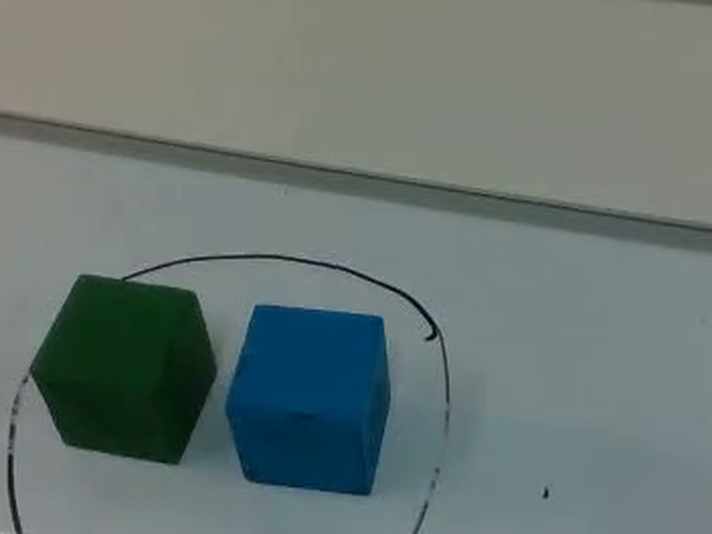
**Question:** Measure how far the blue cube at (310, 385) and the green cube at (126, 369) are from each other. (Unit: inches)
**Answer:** 3 in

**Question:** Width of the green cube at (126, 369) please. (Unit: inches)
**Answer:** 3 in

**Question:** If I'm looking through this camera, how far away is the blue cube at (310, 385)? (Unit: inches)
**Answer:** 17 in

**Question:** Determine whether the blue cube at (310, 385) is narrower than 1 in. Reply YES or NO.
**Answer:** NO

